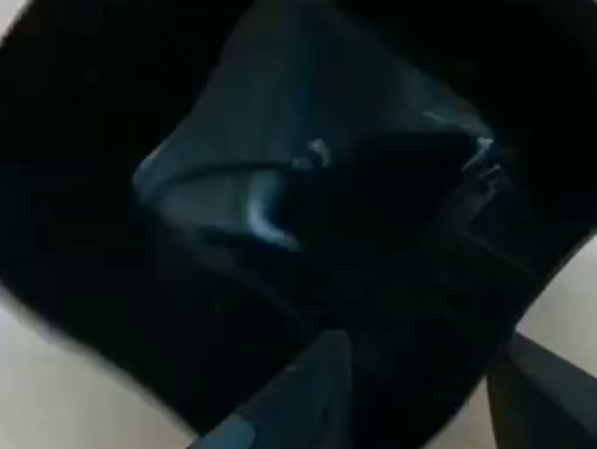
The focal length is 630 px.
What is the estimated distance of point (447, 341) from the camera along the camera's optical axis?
10.9 centimetres

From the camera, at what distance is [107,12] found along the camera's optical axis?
4.25 inches

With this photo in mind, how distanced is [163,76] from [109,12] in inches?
0.57

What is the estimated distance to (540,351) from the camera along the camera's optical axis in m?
0.09

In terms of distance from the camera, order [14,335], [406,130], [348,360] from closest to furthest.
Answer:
[348,360] < [406,130] < [14,335]

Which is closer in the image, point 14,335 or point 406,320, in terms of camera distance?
point 406,320

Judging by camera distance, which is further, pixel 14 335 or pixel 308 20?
pixel 14 335

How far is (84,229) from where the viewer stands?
0.377 ft

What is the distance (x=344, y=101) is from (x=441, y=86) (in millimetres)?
18

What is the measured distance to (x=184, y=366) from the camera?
112 millimetres

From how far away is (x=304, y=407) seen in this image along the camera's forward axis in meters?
0.07

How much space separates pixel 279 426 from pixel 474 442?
2.58 inches

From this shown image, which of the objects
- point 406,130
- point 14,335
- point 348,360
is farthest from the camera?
point 14,335

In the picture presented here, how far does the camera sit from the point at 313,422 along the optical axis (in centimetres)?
7.1

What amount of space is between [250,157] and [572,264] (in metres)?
0.07

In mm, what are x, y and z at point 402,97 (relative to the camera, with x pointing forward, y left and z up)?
(117, -20, 24)

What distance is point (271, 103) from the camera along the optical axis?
12.3cm

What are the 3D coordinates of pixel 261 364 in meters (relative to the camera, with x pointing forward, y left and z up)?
(0.112, 0.006, -0.025)

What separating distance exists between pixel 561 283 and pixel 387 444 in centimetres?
4.6

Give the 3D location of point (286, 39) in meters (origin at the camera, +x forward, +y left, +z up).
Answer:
(0.123, 0.002, 0.035)

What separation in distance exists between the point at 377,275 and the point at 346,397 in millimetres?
30

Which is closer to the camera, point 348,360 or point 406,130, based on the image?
point 348,360

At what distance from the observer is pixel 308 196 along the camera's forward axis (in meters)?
0.12
